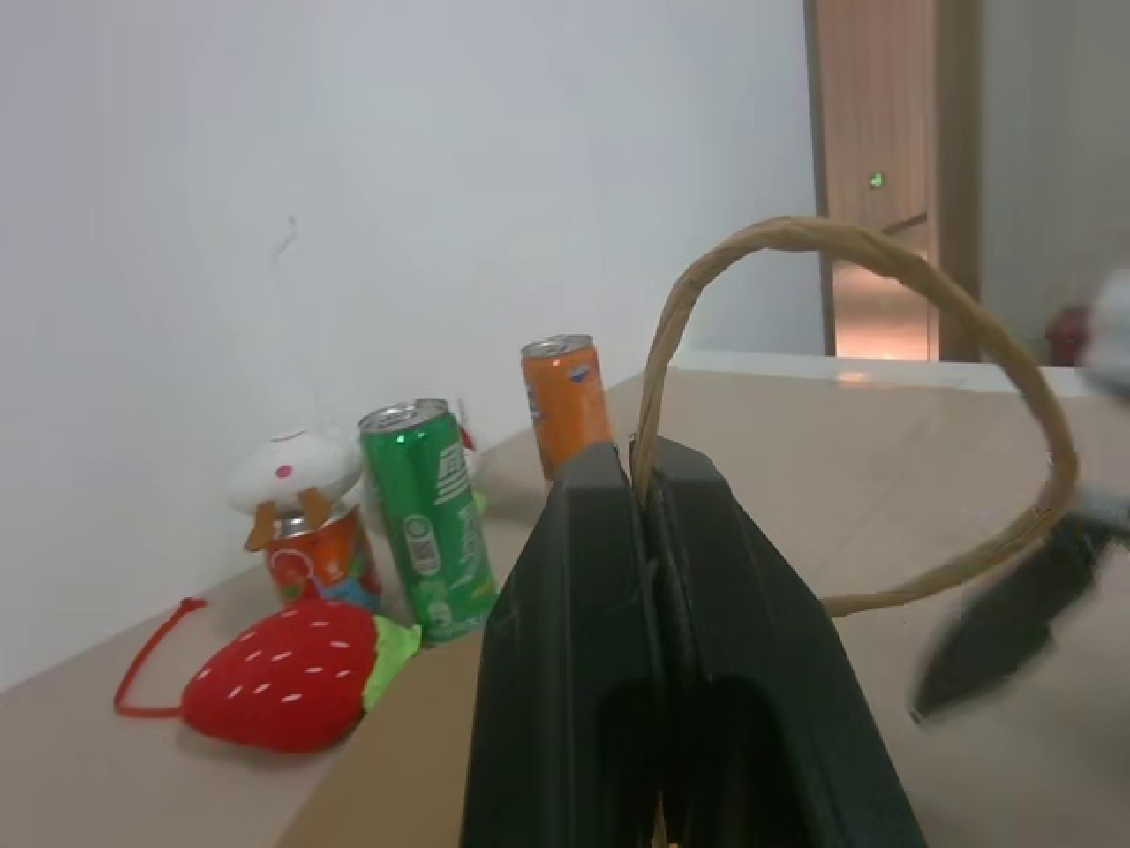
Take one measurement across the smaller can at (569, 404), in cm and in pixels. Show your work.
Actual size ≈ 5.4 cm
Edges: (532, 411), (605, 398)
Size in pixels = √((605 − 532)² + (411 − 398)²) = 74 px
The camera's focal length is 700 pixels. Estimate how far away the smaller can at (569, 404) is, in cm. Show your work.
Depth = focal length × actual size ÷ size in pixels = 700 × 5.4 ÷ 74 = 51.1 cm
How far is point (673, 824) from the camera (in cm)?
6.4
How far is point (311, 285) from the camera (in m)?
0.581
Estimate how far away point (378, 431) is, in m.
0.395
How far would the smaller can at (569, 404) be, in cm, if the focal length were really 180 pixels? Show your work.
Depth = focal length × actual size ÷ size in pixels = 180 × 5.4 ÷ 74 = 13.1 cm
